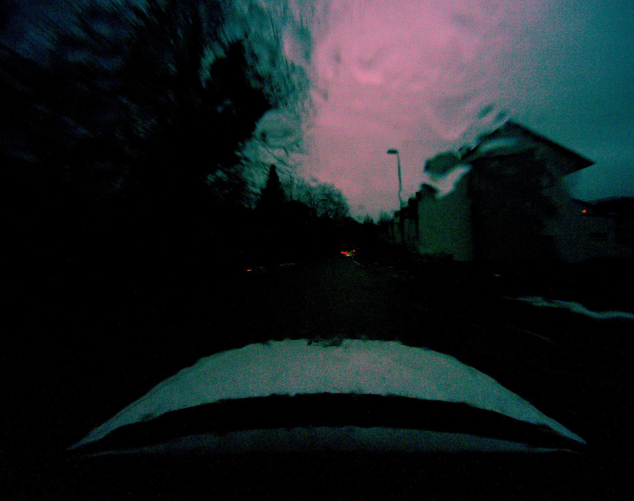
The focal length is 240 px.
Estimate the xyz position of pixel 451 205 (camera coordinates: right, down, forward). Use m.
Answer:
(9.96, -3.27, 18.13)

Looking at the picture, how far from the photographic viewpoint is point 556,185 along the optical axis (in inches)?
673

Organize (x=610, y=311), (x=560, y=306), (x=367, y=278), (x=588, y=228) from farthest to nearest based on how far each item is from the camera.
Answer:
(x=588, y=228) > (x=367, y=278) > (x=560, y=306) > (x=610, y=311)

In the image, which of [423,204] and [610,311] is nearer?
[610,311]

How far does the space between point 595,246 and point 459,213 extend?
29.8 ft

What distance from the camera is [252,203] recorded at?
570 inches

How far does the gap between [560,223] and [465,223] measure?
20.5 ft

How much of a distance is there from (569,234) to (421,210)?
10162 millimetres

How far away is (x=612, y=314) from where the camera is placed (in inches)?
180

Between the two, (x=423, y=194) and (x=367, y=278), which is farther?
(x=423, y=194)

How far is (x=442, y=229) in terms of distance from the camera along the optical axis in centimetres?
1815

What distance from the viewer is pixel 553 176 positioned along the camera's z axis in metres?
17.1

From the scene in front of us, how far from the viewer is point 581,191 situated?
16751 millimetres

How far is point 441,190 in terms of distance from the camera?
18.3 meters

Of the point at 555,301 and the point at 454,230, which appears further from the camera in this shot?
the point at 454,230

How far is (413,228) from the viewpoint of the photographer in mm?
20016

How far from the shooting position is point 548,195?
17148 millimetres

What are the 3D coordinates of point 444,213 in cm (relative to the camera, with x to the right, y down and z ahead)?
(939, -270, 1817)

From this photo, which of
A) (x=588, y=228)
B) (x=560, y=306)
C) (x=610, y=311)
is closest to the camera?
(x=610, y=311)

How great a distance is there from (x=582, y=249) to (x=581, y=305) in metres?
17.2

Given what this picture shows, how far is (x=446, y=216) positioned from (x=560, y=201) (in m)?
7.70

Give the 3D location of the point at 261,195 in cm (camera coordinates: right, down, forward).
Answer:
(-343, -304, 1353)

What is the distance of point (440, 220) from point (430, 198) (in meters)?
1.82
